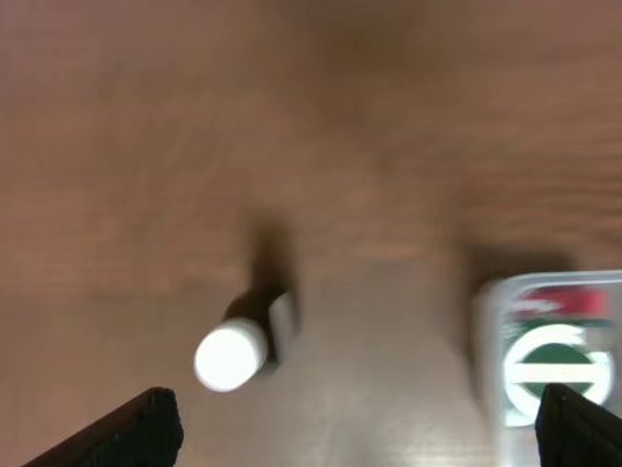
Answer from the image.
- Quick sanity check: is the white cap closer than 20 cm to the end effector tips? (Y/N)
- Y
